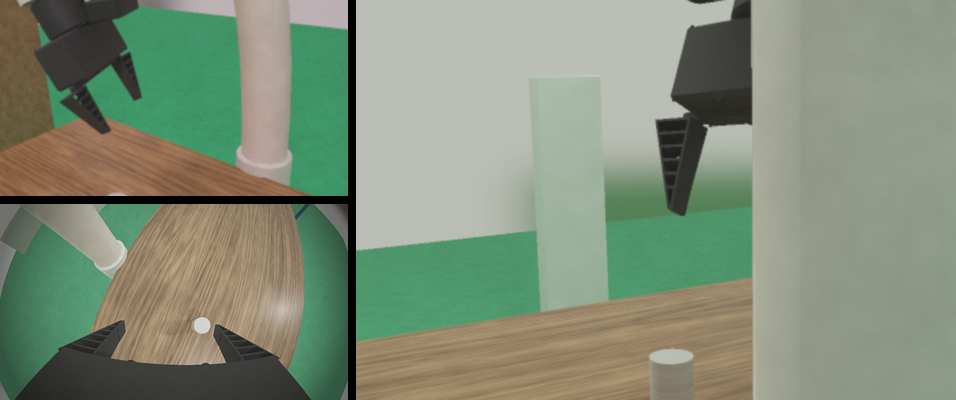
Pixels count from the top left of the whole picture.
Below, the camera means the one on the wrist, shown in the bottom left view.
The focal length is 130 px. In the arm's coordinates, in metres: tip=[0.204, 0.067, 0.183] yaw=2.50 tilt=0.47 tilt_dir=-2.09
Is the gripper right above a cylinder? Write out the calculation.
Cylinder: at (201, 325)
Spot straight below the gripper: (174, 327)
Offset right in the image ~ 0.046 m
Offset up in the image ~ 0.005 m
Image right, in the arm's axes = (cos(yaw), sin(yaw)) = (cos(2.50), sin(2.50)) = (-0.801, 0.598)
Image up, in the arm's axes = (-sin(yaw), cos(yaw)) = (-0.598, -0.801)
Move = offset right * image right + offset up * image up = 0.046 * (-0.801, 0.598) + 0.005 * (-0.598, -0.801) = (-0.040, 0.024) m
Target = tip + move = (0.204, 0.067) + (-0.040, 0.024) = (0.164, 0.091) m
Length of the move = sqrt((-0.040)**2 + 0.024**2) = 0.047 m
Lined up (within 0.02 m)? 0.047 >= 0.02, so no
